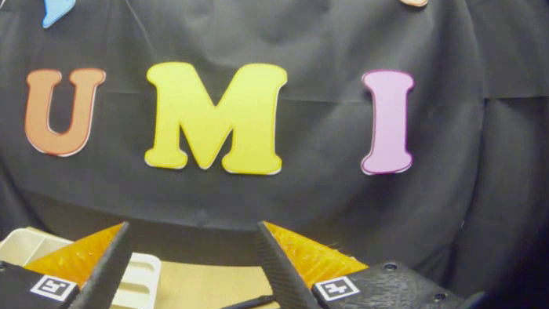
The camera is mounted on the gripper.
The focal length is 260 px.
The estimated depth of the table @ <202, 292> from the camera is 59 cm.
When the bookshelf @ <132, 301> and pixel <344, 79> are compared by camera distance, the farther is pixel <344, 79>.
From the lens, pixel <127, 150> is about 63 cm away.
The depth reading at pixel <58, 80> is 54 cm.
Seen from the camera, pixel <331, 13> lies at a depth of 66 cm.
